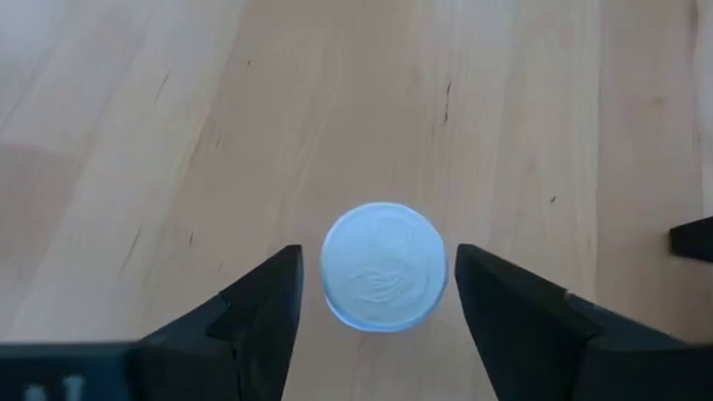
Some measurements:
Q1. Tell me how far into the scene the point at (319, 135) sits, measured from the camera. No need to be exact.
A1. 18 centimetres.

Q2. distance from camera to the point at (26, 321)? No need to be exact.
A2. 15 centimetres.

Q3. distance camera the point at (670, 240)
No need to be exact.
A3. 17 centimetres.

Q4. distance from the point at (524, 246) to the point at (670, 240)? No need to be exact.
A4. 6 centimetres.

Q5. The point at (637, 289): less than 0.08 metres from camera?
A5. Nope.

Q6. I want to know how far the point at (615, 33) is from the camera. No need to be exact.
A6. 21 centimetres.

